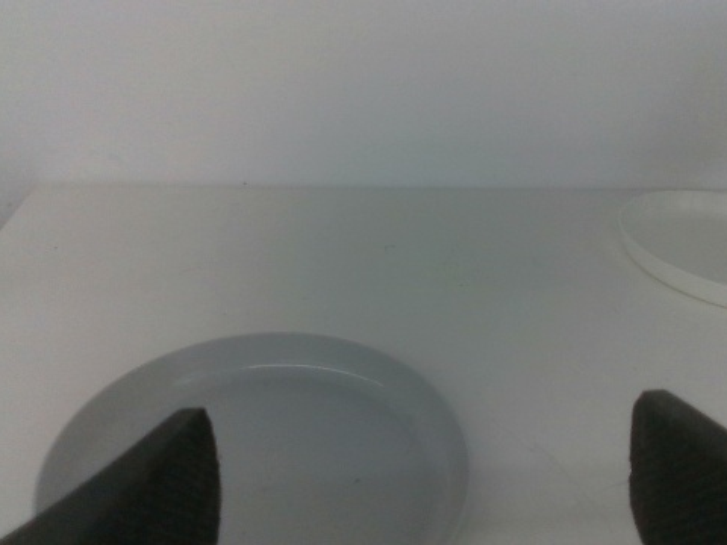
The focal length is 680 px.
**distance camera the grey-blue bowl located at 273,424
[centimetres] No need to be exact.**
Estimated at 35 centimetres.

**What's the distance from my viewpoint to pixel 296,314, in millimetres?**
It's roughly 449 millimetres from the lens.

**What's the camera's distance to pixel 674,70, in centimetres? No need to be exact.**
Around 59 centimetres.

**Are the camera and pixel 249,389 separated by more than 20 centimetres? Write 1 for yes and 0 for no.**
1

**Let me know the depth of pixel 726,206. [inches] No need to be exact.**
Estimated at 24 inches.

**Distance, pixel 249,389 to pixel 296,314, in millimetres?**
Best guess: 84 millimetres.

